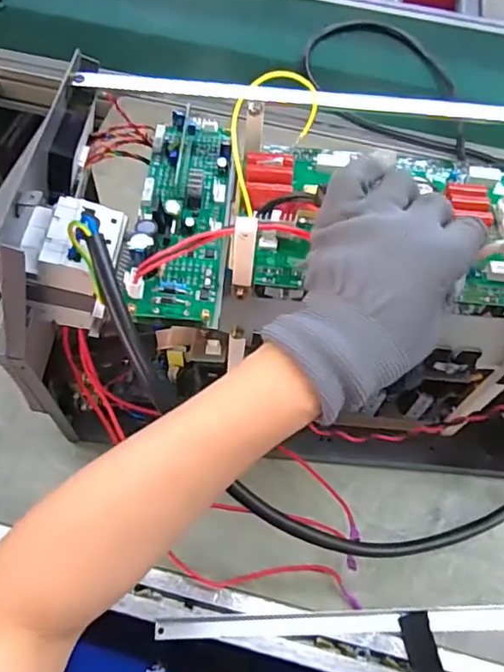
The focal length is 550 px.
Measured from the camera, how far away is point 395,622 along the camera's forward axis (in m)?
0.490

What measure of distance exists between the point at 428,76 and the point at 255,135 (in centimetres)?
60.8

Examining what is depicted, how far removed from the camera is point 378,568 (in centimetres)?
51.5

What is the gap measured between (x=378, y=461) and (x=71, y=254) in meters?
0.367

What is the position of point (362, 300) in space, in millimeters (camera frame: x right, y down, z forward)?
(55, -19, 280)

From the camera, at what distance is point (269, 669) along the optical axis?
1.797 feet

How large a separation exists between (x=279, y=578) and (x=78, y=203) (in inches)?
14.30

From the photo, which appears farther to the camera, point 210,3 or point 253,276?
point 210,3

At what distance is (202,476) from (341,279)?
12.5 cm

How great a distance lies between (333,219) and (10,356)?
24.6 centimetres

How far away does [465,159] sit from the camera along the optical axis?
2.500 ft

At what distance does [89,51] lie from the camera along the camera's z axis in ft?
3.008

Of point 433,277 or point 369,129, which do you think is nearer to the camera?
point 433,277

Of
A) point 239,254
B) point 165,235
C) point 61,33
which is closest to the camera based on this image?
point 239,254

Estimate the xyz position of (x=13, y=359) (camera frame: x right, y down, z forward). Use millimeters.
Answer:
(-173, 16, 398)

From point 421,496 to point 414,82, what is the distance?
0.650 meters

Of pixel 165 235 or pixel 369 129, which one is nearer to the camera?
pixel 165 235

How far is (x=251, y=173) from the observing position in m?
0.380

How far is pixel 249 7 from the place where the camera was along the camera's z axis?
0.960 metres

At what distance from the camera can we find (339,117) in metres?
0.796

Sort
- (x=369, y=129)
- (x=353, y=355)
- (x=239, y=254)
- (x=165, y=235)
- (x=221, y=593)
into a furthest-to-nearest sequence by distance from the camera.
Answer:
(x=369, y=129)
(x=221, y=593)
(x=165, y=235)
(x=239, y=254)
(x=353, y=355)

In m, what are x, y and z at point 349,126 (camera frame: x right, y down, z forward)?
(0.143, -0.309, 0.800)

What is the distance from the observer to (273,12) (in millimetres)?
946
